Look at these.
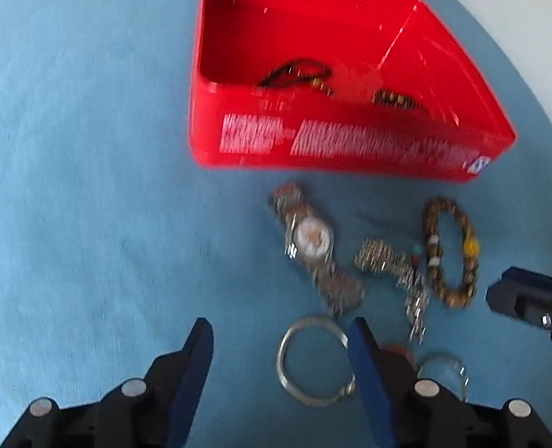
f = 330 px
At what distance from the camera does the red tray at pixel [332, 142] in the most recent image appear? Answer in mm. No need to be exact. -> 199 mm
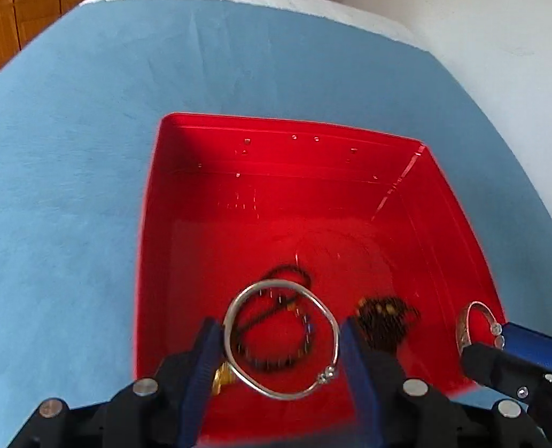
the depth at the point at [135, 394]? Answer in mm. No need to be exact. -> 71 mm
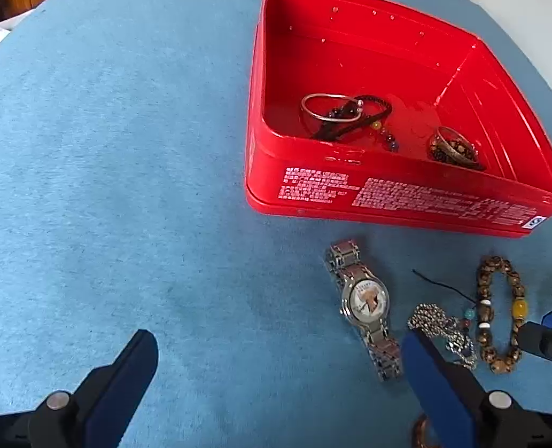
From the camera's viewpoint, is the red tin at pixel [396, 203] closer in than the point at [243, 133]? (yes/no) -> Yes
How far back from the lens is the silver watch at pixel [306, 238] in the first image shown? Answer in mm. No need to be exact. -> 190 mm
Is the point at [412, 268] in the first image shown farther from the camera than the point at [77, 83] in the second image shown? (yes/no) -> No
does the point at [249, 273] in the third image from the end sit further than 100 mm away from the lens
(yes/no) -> Yes
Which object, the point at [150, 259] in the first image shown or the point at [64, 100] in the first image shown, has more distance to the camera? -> The point at [64, 100] in the first image shown
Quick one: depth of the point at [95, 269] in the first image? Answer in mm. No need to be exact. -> 160 mm
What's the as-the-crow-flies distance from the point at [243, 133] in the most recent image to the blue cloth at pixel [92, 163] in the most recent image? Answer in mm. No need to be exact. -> 109 mm
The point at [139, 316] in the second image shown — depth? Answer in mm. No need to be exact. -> 150 mm
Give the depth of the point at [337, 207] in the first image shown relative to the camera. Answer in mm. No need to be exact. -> 216 mm
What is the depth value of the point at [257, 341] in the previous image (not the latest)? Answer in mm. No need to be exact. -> 219 mm
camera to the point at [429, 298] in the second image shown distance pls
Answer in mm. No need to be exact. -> 271 mm
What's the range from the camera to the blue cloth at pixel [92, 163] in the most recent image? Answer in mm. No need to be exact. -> 196 mm
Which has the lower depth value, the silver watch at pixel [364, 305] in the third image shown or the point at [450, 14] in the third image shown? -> The silver watch at pixel [364, 305] in the third image shown
